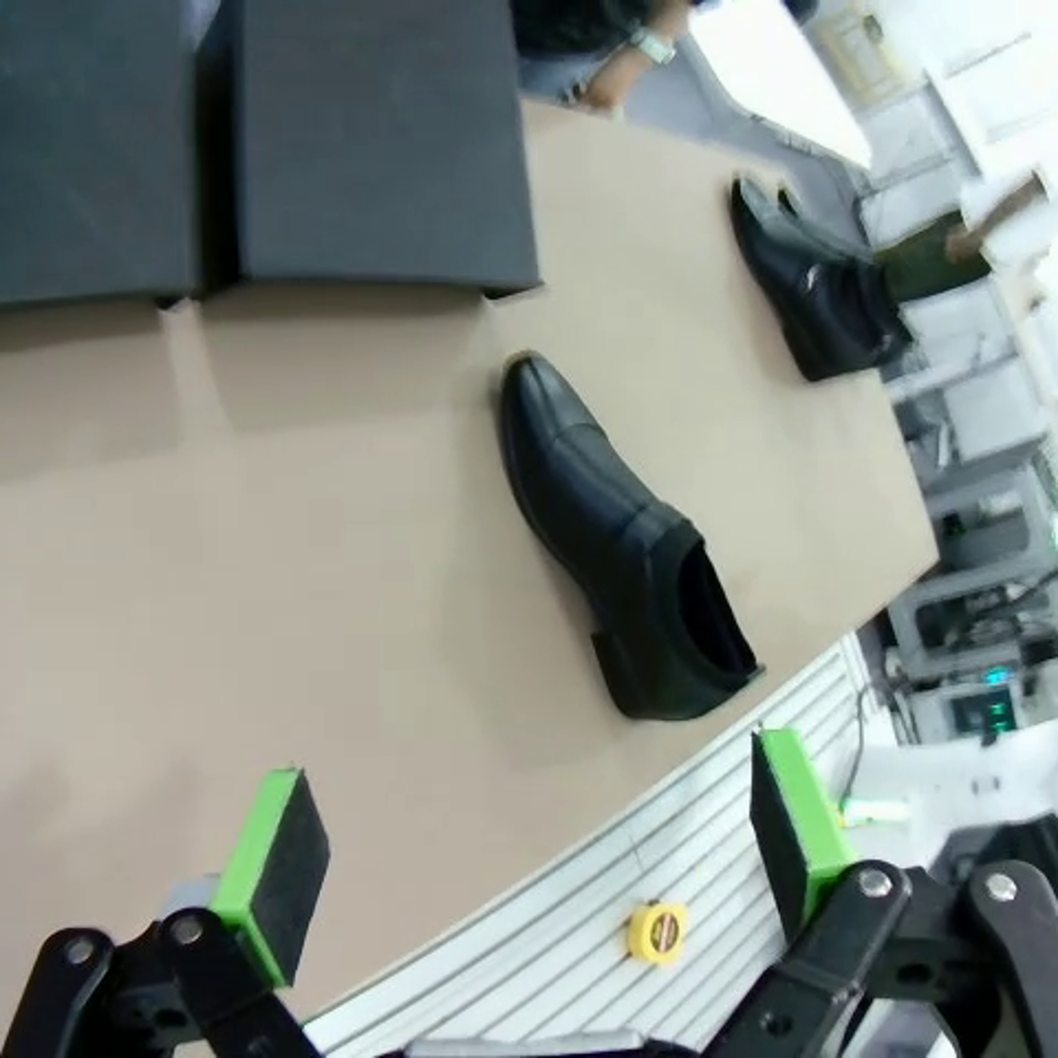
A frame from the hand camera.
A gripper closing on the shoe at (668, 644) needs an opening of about eighty-three millimetres.
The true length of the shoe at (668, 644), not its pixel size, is two hundred sixty-eight millimetres.
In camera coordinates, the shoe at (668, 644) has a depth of four hundred eighty-six millimetres.
